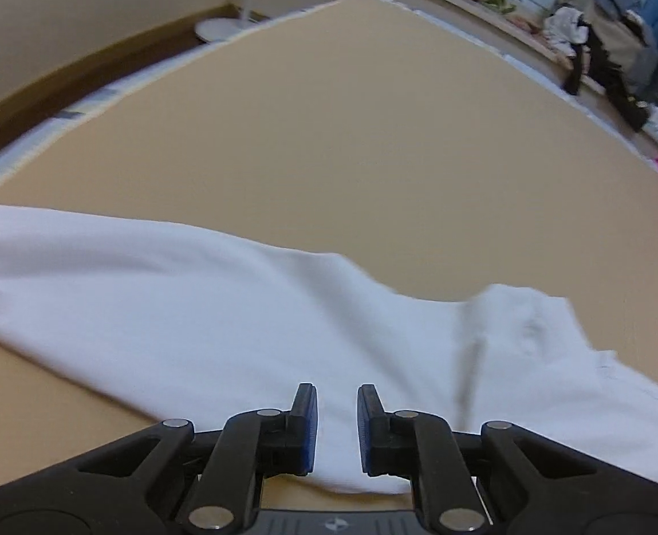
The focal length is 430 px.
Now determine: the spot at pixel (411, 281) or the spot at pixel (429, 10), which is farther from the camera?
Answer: spot at pixel (429, 10)
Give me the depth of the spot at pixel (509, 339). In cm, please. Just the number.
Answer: 28.7
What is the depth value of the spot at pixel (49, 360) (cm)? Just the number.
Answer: 19.2
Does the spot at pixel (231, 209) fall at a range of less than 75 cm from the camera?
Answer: yep
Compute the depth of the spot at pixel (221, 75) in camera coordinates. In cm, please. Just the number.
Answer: 46.2
